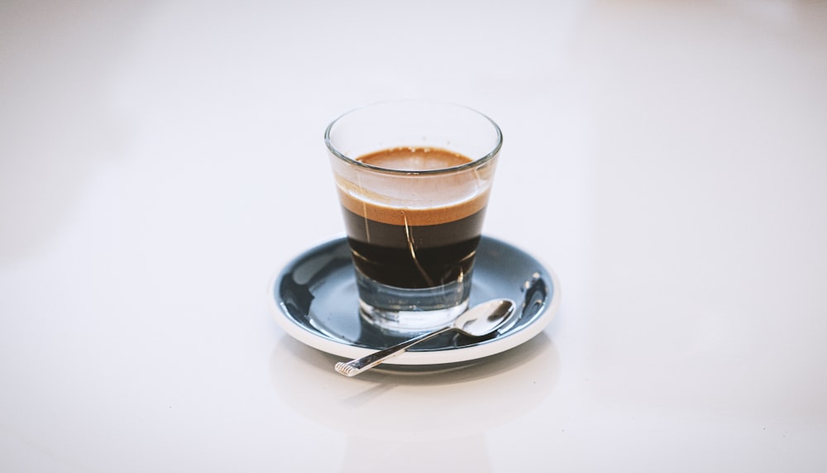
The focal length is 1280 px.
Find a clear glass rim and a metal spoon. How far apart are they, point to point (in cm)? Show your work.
Clear glass rim: at (412, 172), depth ≈ 49.7 cm
Metal spoon: at (462, 325), depth ≈ 52.1 cm
Offset across the image ≈ 6.5 cm
Depth offset = 52.1 - 49.7 = 2.4 cm
Distance = √(offset across the image² + depth offset²) = √(6.5² + 2.4²) = 6.9 cm
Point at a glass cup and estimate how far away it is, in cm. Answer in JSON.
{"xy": [413, 205], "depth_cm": 50.9}
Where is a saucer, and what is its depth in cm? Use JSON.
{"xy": [350, 336], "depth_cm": 52.4}
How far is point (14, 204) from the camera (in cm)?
65.3
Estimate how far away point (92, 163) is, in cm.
71.5
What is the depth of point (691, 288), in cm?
58.9
